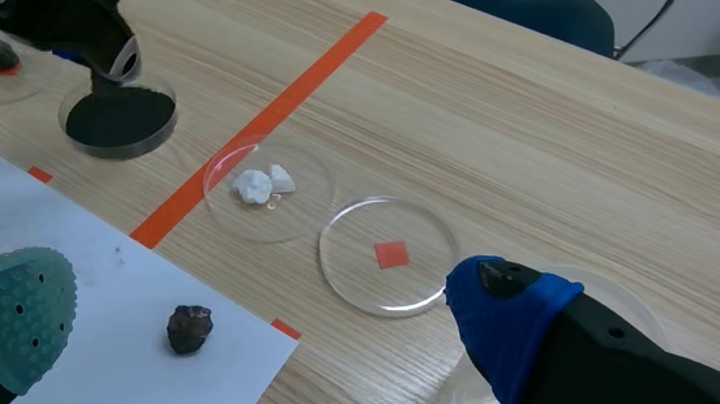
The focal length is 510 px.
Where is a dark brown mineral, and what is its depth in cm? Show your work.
Location: (191, 325)
Endpoints: (189, 306), (189, 352)
Apparent size = 352 - 306 = 46 px
True size ~ 2.6 cm
Depth = focal length * true size / apparent size = 510 * 2.6 / 46 = 28.8 cm
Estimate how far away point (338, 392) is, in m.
0.290
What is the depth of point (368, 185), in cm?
37.2
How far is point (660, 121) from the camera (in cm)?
41.7
